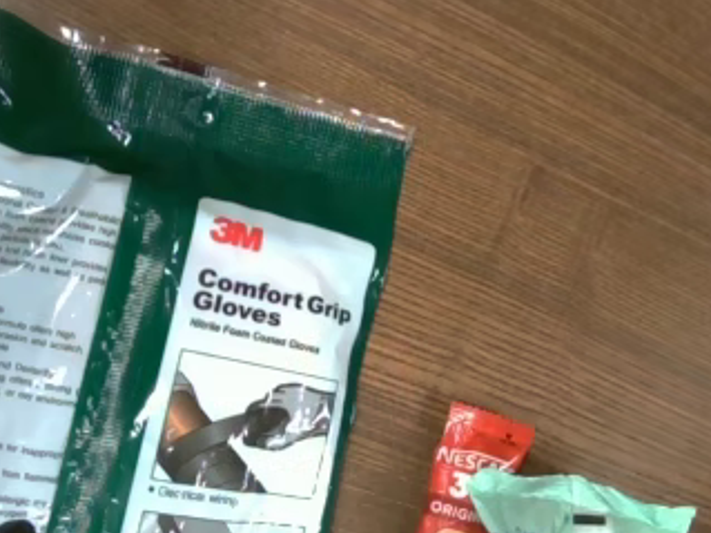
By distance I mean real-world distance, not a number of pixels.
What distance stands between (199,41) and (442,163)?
0.091m

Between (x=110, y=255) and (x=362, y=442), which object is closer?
(x=110, y=255)

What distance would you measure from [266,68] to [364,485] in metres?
0.145

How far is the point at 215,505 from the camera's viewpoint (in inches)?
8.53

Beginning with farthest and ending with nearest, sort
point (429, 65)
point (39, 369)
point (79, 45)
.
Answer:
1. point (429, 65)
2. point (79, 45)
3. point (39, 369)

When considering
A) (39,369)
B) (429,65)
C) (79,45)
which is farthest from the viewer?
(429,65)

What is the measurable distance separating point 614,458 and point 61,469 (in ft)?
0.630

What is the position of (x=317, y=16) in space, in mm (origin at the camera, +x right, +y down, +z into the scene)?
(-12, -86, 257)

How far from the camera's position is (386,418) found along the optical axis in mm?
248

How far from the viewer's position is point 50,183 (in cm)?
22.0

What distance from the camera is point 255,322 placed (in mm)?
226

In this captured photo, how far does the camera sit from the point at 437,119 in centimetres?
26.4

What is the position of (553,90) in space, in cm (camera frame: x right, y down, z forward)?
(7.7, -6.8, 27.7)

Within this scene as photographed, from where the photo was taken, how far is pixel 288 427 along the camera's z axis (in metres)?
0.226

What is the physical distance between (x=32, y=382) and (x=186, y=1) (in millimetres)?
129

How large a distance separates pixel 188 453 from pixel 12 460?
1.83 inches

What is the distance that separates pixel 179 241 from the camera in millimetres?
223

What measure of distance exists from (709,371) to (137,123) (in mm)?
234

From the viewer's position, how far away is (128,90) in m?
0.236

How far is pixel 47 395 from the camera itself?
21.1cm

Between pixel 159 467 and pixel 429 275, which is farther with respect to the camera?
pixel 429 275

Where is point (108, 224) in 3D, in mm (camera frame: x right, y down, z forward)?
(-71, -12, 220)

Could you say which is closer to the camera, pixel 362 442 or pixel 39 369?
pixel 39 369
